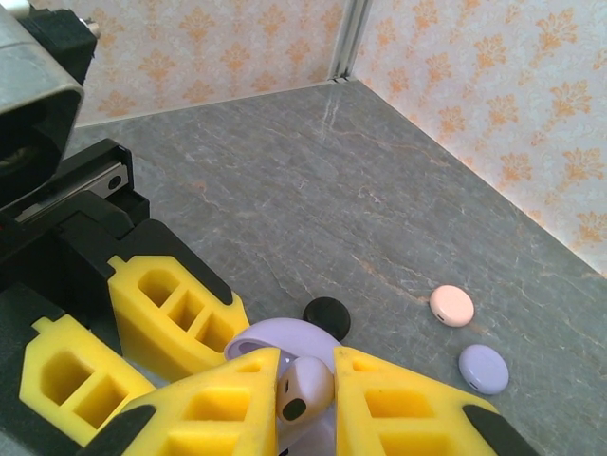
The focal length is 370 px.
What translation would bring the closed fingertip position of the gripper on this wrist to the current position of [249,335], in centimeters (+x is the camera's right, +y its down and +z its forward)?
(-1.7, -0.3, 1.3)

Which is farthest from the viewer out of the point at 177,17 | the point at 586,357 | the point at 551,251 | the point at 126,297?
the point at 177,17

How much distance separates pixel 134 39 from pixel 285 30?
279mm

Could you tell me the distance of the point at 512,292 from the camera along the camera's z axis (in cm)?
47.0

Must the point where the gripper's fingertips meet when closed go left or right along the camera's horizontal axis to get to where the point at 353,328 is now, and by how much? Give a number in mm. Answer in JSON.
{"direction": "right", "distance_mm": 48}

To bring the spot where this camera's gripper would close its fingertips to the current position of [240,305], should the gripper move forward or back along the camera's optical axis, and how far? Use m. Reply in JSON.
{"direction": "forward", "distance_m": 0.035}

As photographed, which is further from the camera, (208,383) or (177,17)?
(177,17)

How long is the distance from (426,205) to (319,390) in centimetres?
50.5

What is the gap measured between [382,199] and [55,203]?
46.5 centimetres

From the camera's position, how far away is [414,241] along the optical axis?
49.7 centimetres

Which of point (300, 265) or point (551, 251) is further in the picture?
point (551, 251)

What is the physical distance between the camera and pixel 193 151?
0.533 meters

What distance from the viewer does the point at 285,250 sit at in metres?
0.446

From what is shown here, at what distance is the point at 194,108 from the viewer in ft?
1.985

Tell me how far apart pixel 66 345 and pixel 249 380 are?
54mm

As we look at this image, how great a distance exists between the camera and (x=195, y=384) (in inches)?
2.80

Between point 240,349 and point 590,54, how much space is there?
60.2 cm

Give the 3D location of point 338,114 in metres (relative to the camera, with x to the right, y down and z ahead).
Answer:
(0.056, -0.201, 0.676)

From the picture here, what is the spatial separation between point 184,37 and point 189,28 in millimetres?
17

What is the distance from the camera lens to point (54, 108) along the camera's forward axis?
0.066 m

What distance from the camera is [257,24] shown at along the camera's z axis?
658 millimetres

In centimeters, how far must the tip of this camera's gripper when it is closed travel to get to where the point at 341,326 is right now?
28.8

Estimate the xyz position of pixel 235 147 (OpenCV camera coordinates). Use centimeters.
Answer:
(-10.8, -11.6, 55.7)

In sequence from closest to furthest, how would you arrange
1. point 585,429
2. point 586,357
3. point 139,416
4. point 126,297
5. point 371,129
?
point 139,416 < point 126,297 < point 585,429 < point 586,357 < point 371,129

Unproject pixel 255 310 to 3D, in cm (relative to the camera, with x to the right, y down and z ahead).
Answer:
(-5.4, 8.9, 38.6)

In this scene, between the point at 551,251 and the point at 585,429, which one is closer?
the point at 585,429

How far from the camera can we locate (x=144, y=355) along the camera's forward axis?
0.407ft
